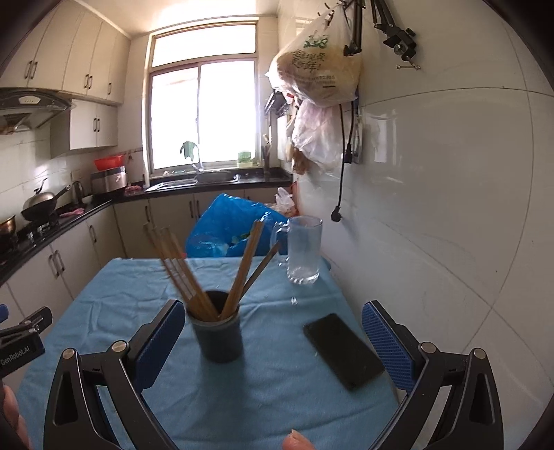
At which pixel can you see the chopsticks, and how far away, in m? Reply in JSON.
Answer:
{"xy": [199, 298], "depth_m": 0.304}

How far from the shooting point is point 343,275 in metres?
0.71

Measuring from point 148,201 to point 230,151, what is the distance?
3.111ft

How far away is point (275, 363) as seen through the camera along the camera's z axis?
0.30 meters

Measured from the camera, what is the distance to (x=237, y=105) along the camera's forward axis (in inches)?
68.81

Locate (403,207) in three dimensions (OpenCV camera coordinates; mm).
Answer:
(277, -68, 386)

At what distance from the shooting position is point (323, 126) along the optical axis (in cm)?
62.2

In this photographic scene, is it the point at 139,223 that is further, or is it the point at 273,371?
the point at 139,223

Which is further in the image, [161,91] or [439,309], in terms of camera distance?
[161,91]

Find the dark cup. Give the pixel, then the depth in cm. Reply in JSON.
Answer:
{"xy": [218, 336], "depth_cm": 27.1}

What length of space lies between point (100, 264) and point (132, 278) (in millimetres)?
1088

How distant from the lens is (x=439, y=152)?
0.849ft

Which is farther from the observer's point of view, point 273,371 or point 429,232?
point 429,232

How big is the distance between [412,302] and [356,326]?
136 millimetres

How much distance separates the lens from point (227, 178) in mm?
1551

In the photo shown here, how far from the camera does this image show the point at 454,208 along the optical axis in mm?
248

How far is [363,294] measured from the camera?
1.893 ft

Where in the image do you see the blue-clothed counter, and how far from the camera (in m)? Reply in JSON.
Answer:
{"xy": [114, 287], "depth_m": 0.453}

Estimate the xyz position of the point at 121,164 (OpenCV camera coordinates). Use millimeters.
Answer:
(-1484, -735, 1595)

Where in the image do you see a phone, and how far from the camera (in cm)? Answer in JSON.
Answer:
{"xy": [343, 350], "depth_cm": 31.2}

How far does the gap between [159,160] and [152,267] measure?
5.893 ft
